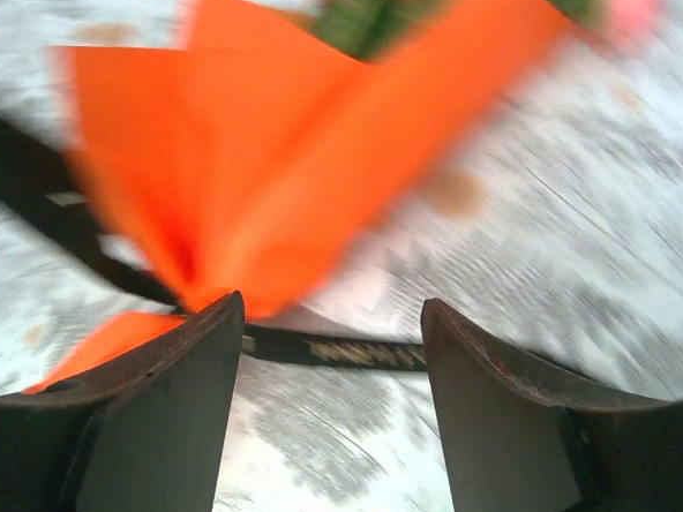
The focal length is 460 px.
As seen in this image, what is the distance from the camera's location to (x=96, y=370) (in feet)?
0.278

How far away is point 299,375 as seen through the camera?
317 millimetres

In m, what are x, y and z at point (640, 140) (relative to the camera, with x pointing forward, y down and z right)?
(0.314, -0.081, 0.209)

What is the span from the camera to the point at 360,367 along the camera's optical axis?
0.304 meters

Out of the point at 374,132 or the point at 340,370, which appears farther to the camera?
the point at 340,370

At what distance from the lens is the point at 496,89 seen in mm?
300

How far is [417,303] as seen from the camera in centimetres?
31.4

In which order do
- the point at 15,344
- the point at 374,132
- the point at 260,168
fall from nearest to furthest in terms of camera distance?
the point at 374,132 → the point at 260,168 → the point at 15,344

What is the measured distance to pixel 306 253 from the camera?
0.271 m

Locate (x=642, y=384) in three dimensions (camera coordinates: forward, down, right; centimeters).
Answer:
(26.8, 7.6, 17.7)

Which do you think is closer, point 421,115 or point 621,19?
point 421,115

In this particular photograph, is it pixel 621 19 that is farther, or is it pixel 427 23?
pixel 621 19

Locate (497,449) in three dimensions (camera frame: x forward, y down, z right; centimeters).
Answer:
(8.0, 3.4, 2.8)

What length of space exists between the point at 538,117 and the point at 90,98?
0.299 m

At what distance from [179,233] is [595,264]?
0.896 ft

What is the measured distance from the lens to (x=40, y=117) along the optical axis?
46.6 centimetres

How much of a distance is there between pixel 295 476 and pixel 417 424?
0.086 metres

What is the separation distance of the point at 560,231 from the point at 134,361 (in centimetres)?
29.1

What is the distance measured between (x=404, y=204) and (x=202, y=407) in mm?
258

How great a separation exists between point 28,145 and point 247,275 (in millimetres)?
130

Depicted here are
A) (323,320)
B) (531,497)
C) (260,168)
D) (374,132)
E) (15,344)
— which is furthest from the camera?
(15,344)

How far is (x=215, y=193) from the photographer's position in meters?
0.299

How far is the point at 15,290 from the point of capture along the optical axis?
1.312 ft
